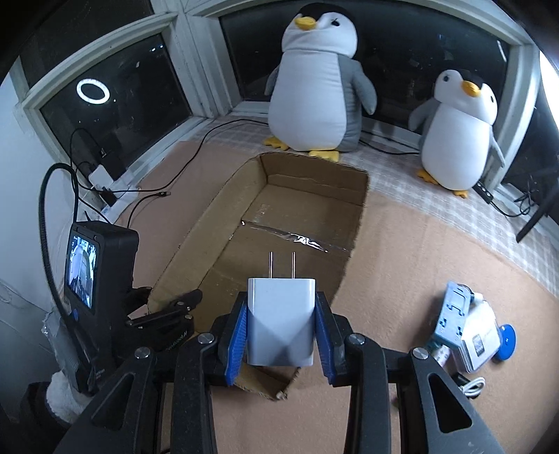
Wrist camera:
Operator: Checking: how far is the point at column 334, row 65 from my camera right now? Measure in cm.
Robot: 23.9 cm
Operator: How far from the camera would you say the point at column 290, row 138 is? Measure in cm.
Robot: 35.5 cm
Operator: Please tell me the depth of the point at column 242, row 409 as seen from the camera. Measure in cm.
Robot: 17.8 cm
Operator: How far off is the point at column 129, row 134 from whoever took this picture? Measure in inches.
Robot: 15.8 in
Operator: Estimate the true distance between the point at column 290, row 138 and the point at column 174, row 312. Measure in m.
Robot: 0.329 m
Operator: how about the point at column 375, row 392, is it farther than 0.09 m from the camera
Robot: no
